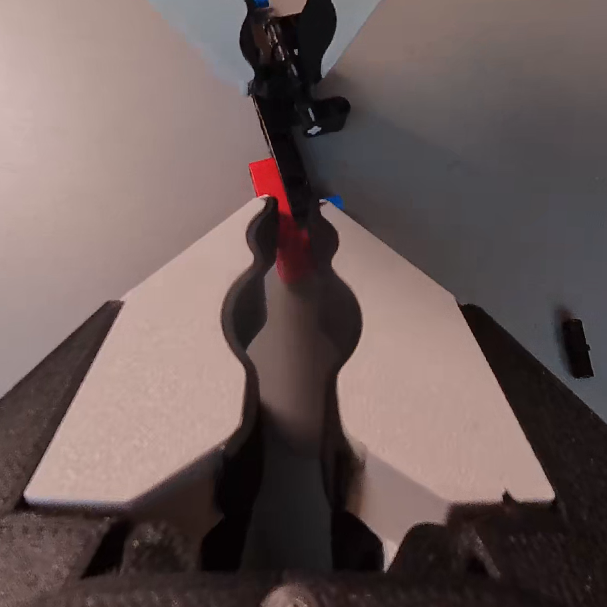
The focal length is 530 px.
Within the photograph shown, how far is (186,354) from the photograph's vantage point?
85 millimetres

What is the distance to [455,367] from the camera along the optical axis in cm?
8.5

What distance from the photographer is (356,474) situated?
0.240 ft

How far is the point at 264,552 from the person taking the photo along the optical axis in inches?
5.50

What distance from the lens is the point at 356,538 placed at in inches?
5.55

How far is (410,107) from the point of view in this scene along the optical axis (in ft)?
0.569

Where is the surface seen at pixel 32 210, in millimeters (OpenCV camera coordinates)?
(-82, -29, 158)

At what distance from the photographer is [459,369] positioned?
8.4 centimetres

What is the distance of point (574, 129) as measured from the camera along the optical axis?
17.4cm

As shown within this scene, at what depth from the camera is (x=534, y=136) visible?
0.173 m

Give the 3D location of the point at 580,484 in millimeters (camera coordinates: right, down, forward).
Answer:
(34, 22, 69)

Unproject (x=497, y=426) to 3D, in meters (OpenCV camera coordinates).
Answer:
(0.027, 0.016, 0.076)
